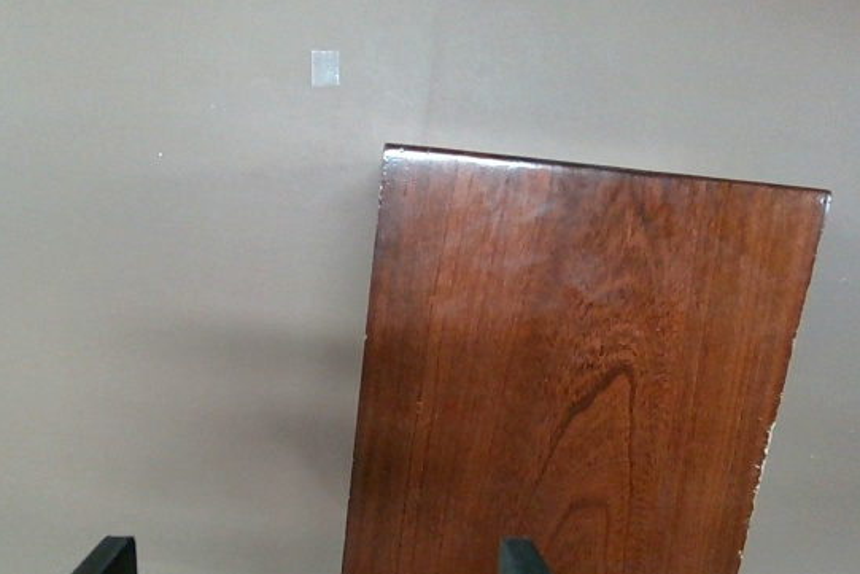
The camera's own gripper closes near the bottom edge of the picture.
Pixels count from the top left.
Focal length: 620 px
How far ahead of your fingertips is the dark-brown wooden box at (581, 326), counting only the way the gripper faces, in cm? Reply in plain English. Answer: For the fingertips to be even with the dark-brown wooden box at (581, 326), the arm must advance 20.6 cm.
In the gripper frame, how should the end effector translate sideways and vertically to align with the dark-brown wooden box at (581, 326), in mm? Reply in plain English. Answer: The in-plane displacement from the gripper axis to the dark-brown wooden box at (581, 326) amounts to 143 mm right and 43 mm up.
